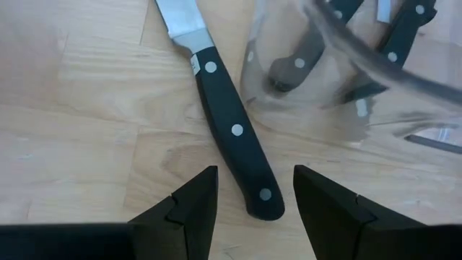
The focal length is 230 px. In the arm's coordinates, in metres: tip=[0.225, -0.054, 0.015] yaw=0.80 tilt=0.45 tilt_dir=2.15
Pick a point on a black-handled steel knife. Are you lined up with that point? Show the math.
Black-handled steel knife: pixel (234, 130)
Where the gripper would land: (248, 170)
Offset right in the picture ~ -0.007 m
Offset up in the picture ~ 0.021 m
Picture right, in the arm's axes = (cos(yaw), sin(yaw)) = (cos(0.80), sin(0.80)) = (0.697, 0.717)
Picture up, in the arm's axes = (-sin(yaw), cos(yaw)) = (-0.717, 0.697)
Move = offset right * picture right + offset up * picture up = -0.007 * (0.697, 0.717) + 0.021 * (-0.717, 0.697) = (-0.020, 0.010) m
Goal = tip + move = (0.225, -0.054) + (-0.020, 0.010) = (0.205, -0.044) m
Length of the move = sqrt((-0.020)**2 + 0.010**2) = 0.022 m
Lined up (within 0.02 m)? 0.022 >= 0.02, so no
